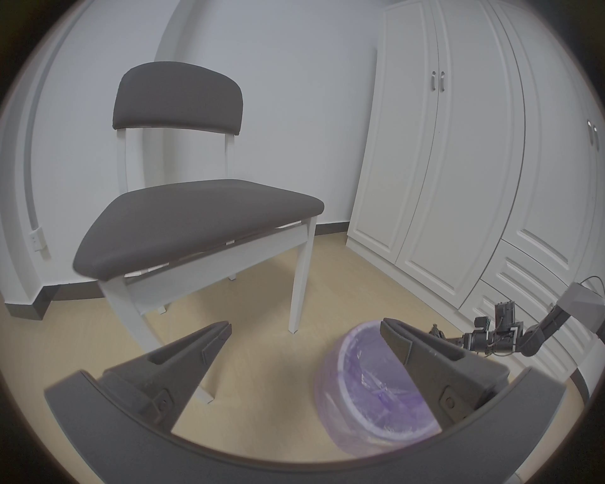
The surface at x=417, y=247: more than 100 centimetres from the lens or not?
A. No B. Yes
A
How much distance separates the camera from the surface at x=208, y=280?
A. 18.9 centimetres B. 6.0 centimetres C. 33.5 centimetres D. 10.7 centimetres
A
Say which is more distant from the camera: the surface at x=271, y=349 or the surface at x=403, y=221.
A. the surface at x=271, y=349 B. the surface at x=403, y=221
B
